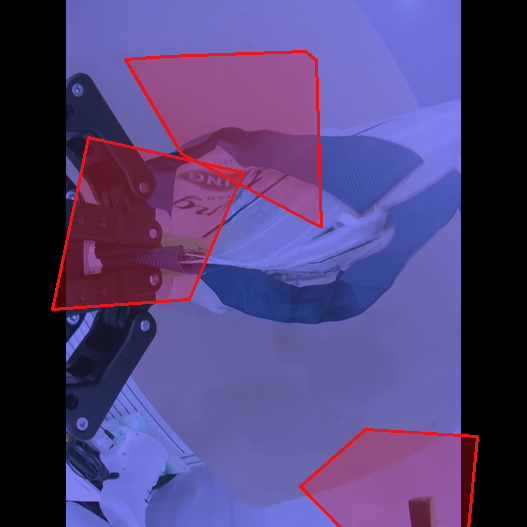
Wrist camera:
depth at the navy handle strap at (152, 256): 11 cm
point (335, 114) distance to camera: 36 cm
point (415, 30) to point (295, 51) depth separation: 71 cm
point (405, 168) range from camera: 10 cm
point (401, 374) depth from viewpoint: 45 cm
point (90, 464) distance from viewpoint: 65 cm
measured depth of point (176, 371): 45 cm
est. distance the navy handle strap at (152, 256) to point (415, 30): 175 cm
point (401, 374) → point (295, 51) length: 53 cm
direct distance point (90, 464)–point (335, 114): 106 cm
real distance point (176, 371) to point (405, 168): 45 cm
